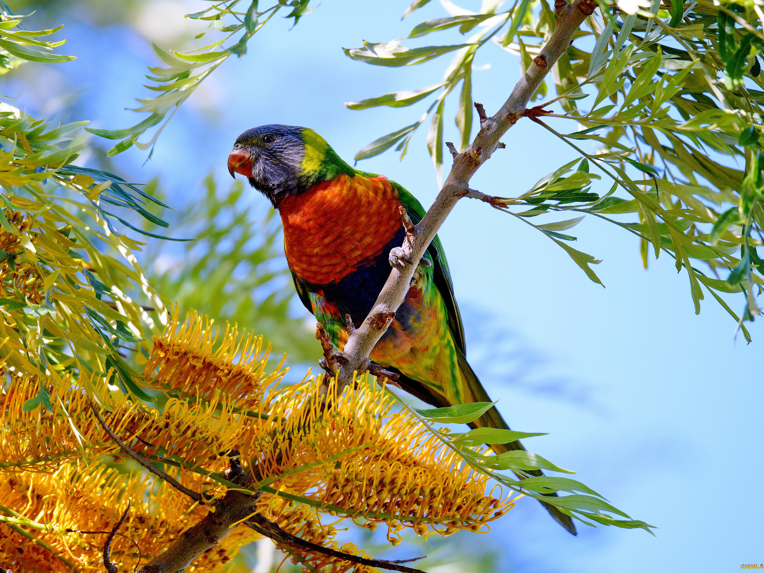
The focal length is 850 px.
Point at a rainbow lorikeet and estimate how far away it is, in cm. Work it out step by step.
Location: (358, 265)
Edge pixels: (258, 127), (570, 532)
Apparent span = √((570 - 258)² + (532 - 127)²) = 511 px
Actual span ≈ 27.5 cm
Depth = focal length · actual span / apparent span = 850 · 27.5 / 511 = 45.7 cm
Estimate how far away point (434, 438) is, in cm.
26.1
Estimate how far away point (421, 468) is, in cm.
25.3
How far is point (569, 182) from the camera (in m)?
0.25
